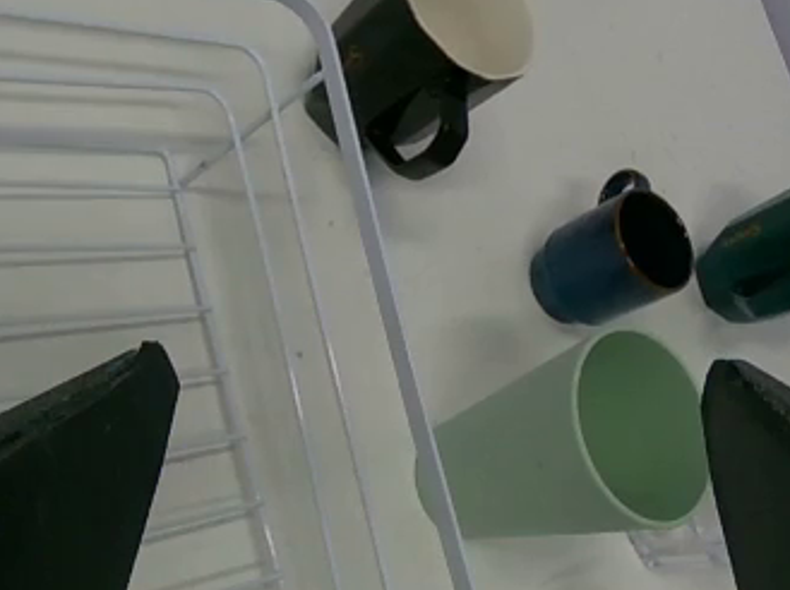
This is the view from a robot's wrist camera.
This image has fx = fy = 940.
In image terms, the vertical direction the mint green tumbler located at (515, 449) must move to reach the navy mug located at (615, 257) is up.
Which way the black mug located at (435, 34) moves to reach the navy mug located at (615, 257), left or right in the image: right.
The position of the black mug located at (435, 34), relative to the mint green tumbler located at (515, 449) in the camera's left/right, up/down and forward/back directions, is 4 cm to the left, 19 cm up and 4 cm forward.
